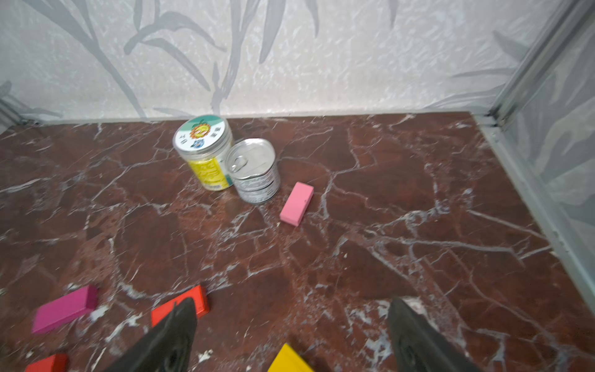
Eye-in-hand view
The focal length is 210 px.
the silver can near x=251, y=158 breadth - 6.5 cm
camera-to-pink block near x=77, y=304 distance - 26.2 cm
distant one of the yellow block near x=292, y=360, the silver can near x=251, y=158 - the silver can
